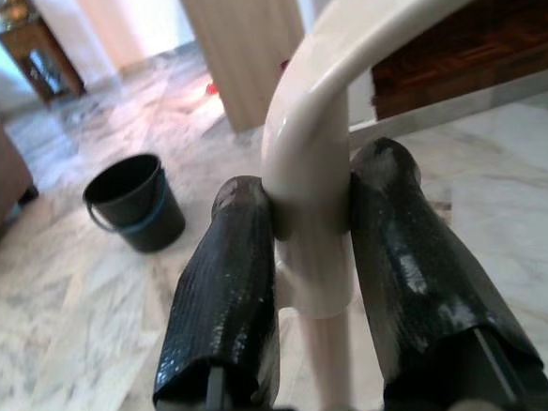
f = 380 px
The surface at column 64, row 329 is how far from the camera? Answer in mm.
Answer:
1207
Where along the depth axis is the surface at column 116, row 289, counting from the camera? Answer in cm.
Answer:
127.0
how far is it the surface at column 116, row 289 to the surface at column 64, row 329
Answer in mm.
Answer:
189
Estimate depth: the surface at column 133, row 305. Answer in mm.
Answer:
1193
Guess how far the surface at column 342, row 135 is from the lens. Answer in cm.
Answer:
8.1
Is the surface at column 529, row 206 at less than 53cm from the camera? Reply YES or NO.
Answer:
NO.
